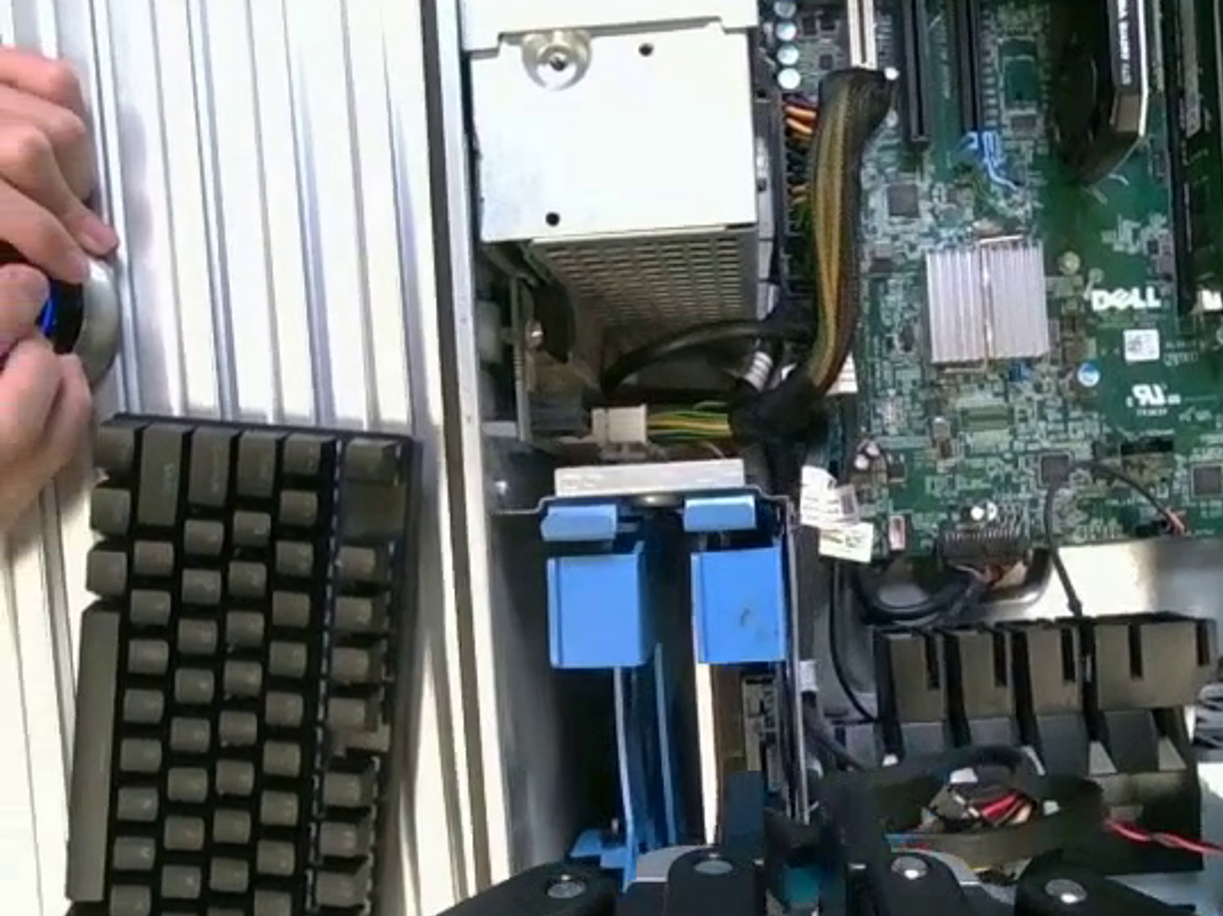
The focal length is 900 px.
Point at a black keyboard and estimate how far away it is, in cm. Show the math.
Location: (244, 567)
Edge pixels: (76, 737), (385, 756)
Size in pixels = √((385 - 76)² + (756 - 737)²) = 310 px
True size ≈ 11.8 cm
Depth = focal length · true size / size in pixels = 900 · 11.8 / 310 = 34.3 cm
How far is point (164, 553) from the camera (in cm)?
34.3
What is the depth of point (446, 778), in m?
0.37
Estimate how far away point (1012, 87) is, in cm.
34.3
